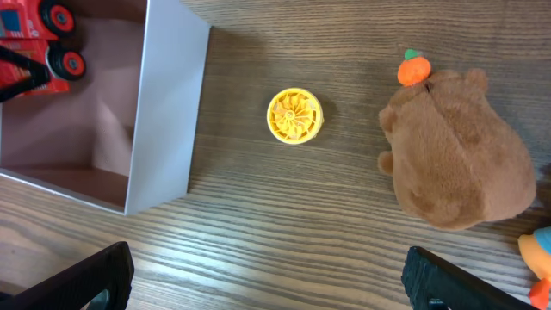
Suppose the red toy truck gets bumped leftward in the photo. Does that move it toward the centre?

no

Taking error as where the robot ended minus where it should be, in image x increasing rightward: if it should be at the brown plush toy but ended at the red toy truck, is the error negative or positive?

negative

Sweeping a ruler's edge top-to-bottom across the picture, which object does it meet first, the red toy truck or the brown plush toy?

the red toy truck

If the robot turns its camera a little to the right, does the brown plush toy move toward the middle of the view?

yes

